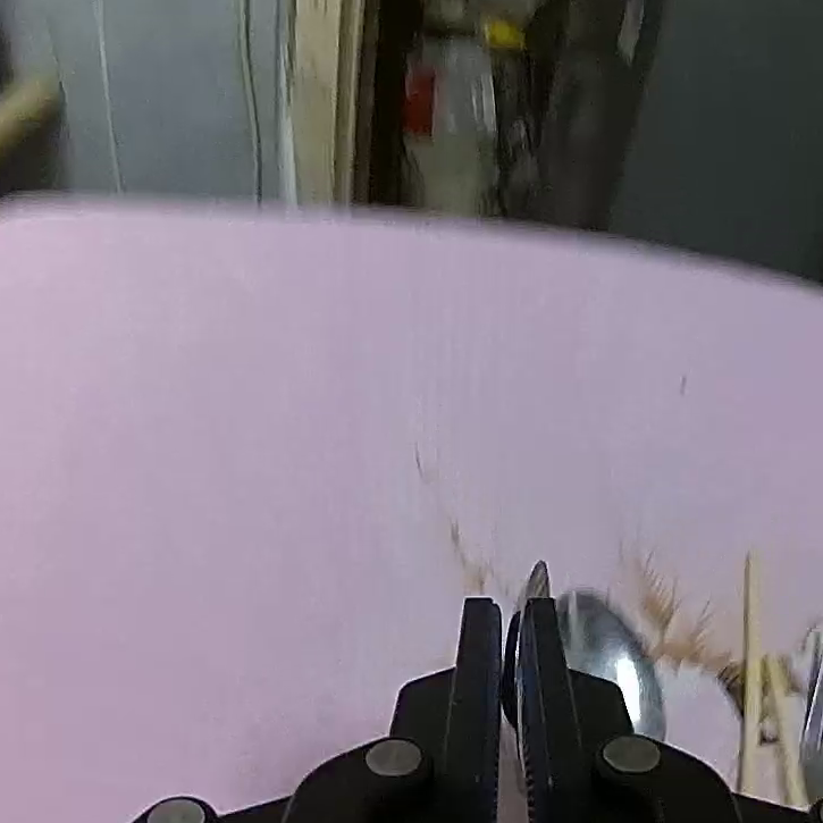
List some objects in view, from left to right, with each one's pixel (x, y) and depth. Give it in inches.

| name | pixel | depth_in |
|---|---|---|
| clear plastic bag | [465, 89] | 51.5 |
| wooden chopstick | [795, 794] | 7.0 |

